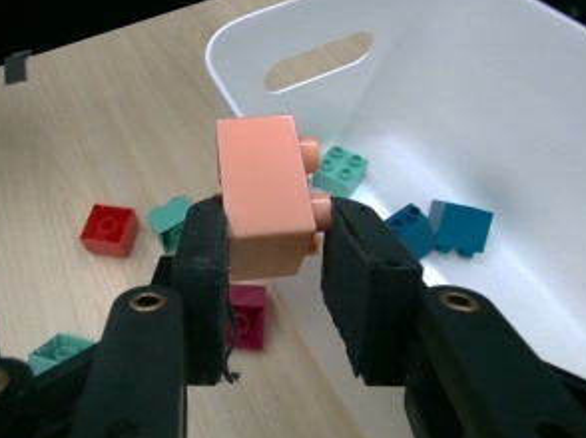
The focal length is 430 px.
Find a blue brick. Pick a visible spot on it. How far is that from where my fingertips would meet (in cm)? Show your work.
Where the fingertips would meet: pixel (272, 227), depth ≈ 11.2 cm
Blue brick: pixel (407, 221), depth ≈ 28.4 cm
Forward = object depth - fingertip depth = 28.4 - 11.2 = 17.2 cm
Right of the fingertips ≈ 10.2 cm
Down from the fingertips ≈ 0.6 cm
Distance = sqrt(forward^2 + right^2 + down^2) = sqrt(17.2^2 + 10.2^2 + 0.6^2) = 20.0 cm
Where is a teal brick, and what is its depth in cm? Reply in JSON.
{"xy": [343, 168], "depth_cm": 32.3}
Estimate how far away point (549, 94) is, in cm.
24.5
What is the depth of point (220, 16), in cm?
48.9
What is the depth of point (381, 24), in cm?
28.3
